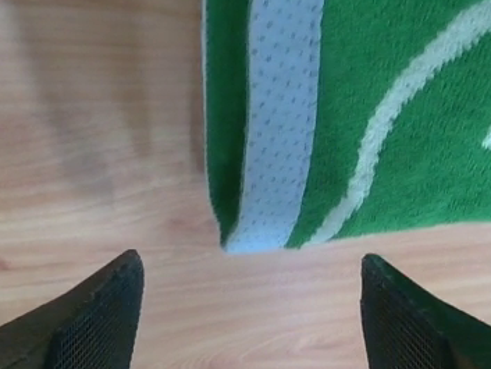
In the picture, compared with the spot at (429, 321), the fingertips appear higher.
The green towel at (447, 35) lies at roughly 12.5 centimetres from the camera.
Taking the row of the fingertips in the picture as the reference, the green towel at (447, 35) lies above it.
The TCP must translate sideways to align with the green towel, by 4.6 centimetres right.
